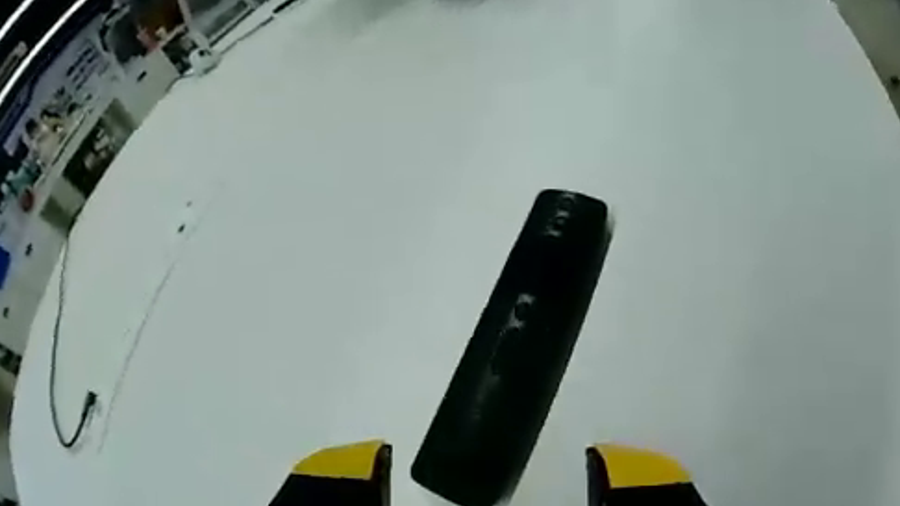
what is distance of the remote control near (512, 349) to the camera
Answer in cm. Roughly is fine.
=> Around 16cm.
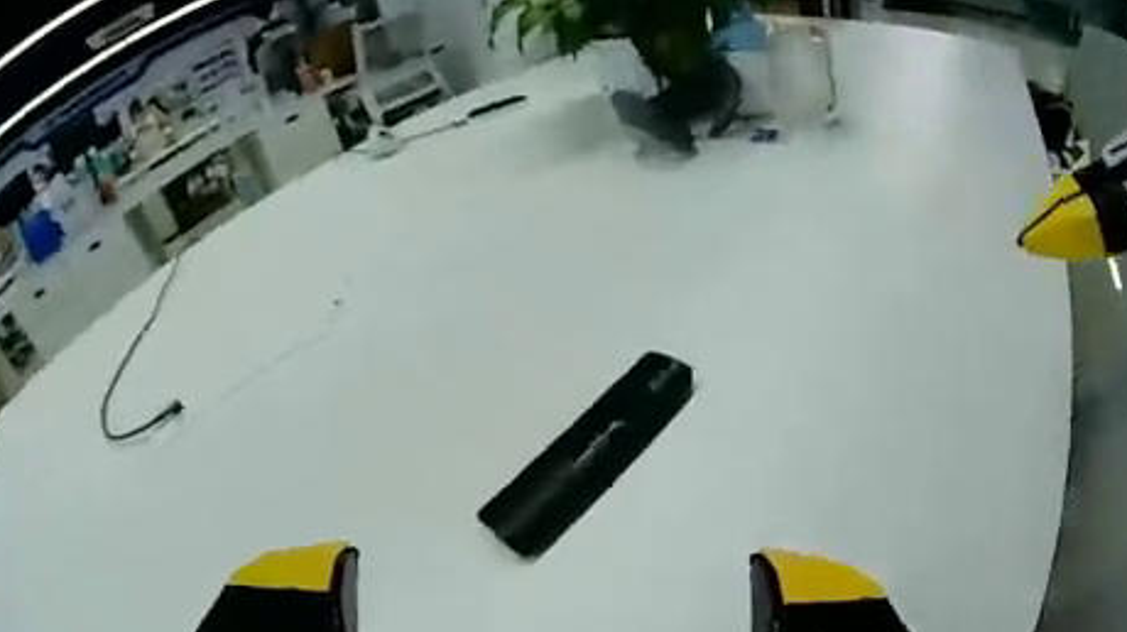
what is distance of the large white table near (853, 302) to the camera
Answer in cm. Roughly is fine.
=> Around 33cm.
